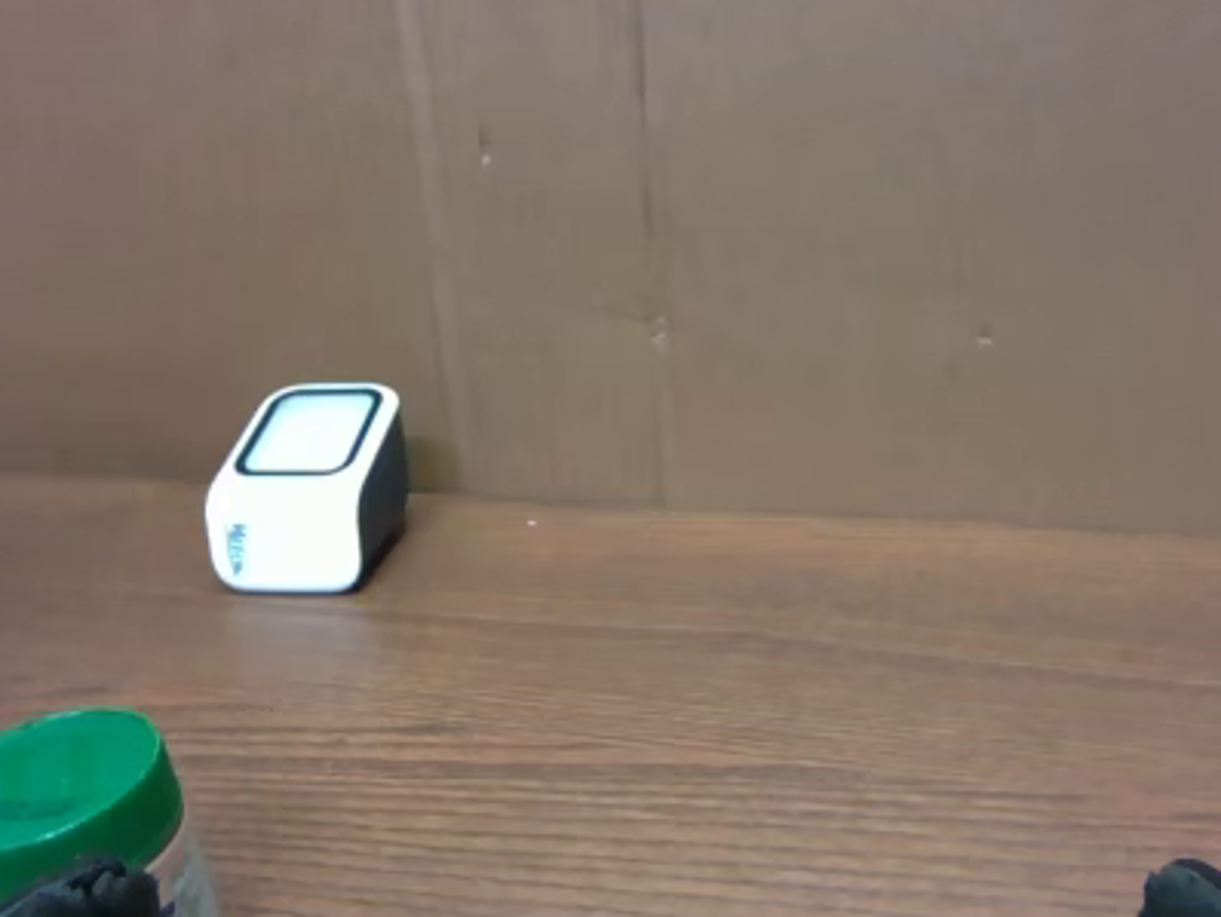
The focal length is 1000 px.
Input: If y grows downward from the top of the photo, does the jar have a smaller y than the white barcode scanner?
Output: No
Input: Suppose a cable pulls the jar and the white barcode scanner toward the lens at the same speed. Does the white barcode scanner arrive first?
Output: No
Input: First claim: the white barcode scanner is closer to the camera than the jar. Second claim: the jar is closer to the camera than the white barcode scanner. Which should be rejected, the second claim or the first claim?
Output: The first claim
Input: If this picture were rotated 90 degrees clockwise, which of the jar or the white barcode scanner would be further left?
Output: The jar
